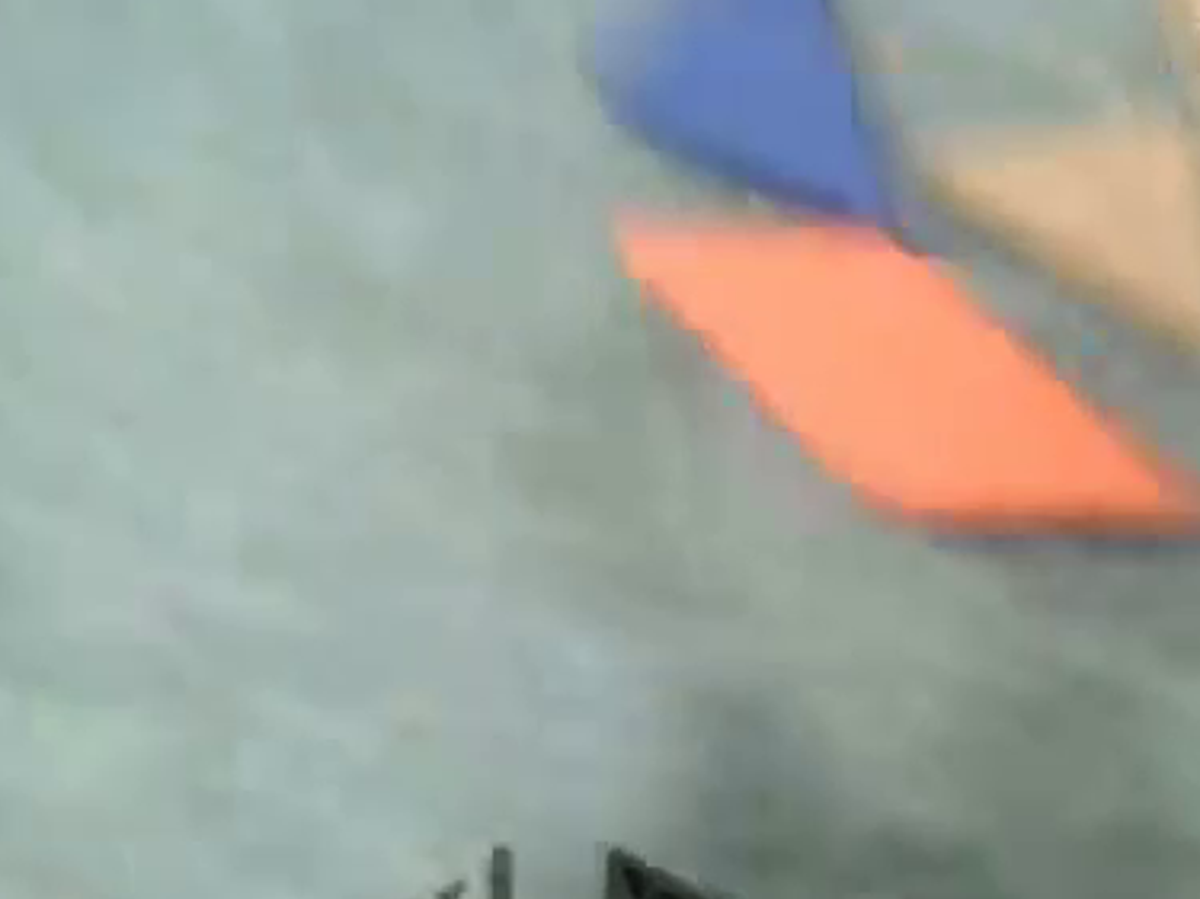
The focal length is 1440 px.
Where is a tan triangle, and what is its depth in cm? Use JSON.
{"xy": [1099, 203], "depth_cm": 16.8}
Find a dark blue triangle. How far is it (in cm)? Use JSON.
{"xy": [734, 78], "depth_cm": 17.9}
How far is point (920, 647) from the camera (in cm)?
15.7
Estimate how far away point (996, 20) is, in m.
0.179
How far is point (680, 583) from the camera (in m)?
0.163
